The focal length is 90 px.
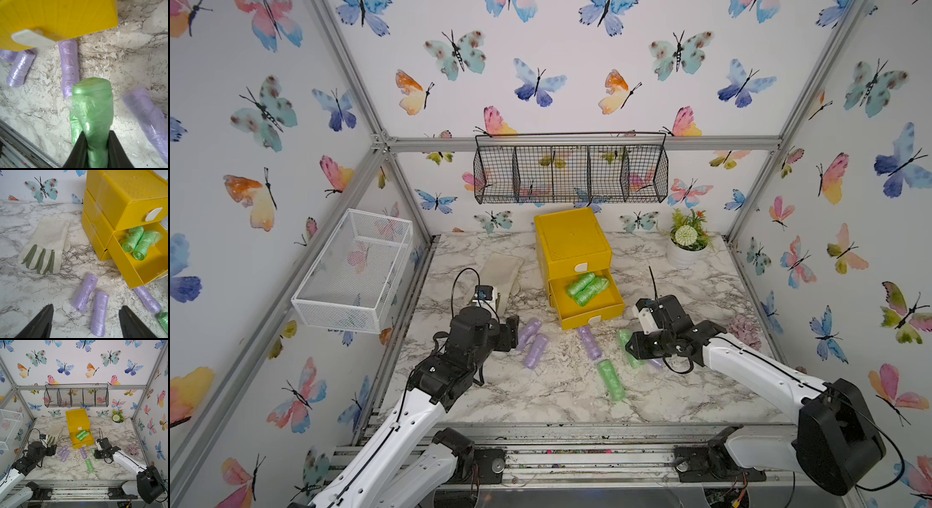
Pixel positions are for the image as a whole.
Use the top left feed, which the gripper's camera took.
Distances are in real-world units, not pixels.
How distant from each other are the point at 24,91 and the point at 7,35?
8.46 inches

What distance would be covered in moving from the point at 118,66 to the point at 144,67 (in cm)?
4.2

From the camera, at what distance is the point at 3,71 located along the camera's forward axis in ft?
1.139

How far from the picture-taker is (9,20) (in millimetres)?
88

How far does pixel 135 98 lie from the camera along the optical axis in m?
0.125

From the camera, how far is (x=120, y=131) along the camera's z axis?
0.169 meters

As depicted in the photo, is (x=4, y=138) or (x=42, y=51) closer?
(x=42, y=51)

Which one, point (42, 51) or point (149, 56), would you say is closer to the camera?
point (149, 56)

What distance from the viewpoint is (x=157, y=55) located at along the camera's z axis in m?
0.137

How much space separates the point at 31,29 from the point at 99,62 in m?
0.119

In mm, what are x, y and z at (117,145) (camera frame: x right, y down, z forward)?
(25, 41, 66)

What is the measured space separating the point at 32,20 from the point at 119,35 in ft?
0.452

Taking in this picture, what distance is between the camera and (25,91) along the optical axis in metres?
0.295

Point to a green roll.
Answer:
(93, 104)

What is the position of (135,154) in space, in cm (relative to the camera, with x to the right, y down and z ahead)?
(9.3, 11.6, 15.7)

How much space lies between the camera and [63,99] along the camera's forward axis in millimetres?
230

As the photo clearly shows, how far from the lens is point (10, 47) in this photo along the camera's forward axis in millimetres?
154

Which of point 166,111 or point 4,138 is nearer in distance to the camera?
point 166,111
